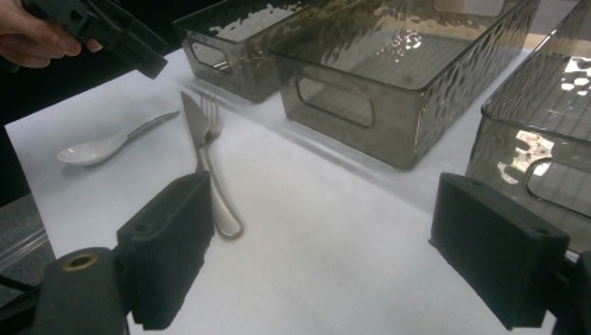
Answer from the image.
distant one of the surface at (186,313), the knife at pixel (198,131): The knife at pixel (198,131)
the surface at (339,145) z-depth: 11.3 in
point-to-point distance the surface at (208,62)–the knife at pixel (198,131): 4.4 in
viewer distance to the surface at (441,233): 3.6 in
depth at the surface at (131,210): 10.6 in
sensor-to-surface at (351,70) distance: 14.9 in
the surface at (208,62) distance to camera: 15.1 in
